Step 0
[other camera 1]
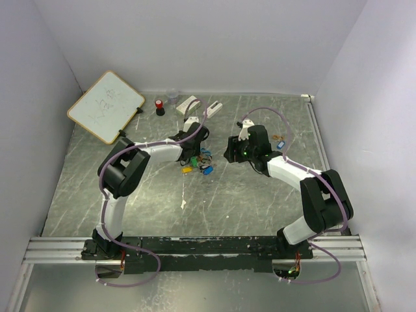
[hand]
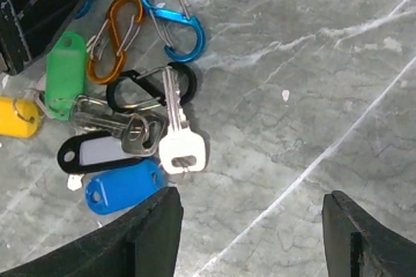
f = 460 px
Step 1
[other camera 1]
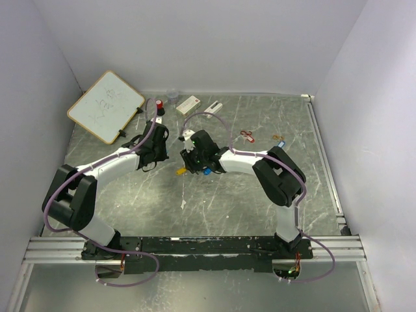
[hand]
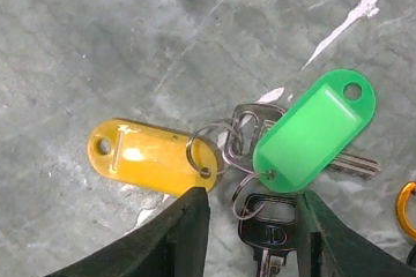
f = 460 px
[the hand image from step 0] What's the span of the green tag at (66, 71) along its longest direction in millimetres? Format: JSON {"value_mm": 49}
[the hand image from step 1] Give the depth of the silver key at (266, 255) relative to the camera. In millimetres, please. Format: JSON {"value_mm": 162}
